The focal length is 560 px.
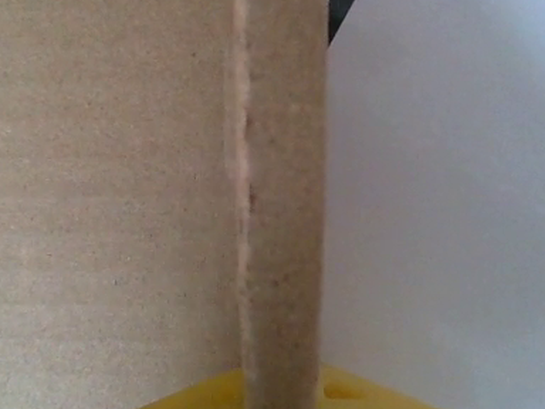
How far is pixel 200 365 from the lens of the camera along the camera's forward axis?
0.330ft

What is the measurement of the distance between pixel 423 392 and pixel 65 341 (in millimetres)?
65

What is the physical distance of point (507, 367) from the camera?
0.336 feet

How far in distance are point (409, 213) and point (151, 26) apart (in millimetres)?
55

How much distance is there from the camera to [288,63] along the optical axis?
5.4 cm

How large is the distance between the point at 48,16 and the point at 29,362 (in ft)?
0.201

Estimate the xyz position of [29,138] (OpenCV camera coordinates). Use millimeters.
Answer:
(-42, -11, 96)

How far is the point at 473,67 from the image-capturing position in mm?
97

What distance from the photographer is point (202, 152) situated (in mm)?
96

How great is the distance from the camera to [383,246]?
0.330 feet

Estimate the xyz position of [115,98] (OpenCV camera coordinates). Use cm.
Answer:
(-2.7, -1.8, 9.5)

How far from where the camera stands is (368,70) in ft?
0.319

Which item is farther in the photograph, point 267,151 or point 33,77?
point 33,77

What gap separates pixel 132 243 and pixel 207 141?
22 millimetres

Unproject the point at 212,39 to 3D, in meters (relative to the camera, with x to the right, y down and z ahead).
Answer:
(-0.010, -0.028, 0.093)

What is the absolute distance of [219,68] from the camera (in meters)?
0.094

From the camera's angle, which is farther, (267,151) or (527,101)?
(527,101)

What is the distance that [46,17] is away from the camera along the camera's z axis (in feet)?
0.305

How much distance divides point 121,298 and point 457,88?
2.74 inches

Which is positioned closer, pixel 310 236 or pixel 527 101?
pixel 310 236

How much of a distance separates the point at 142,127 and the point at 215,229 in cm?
2.1
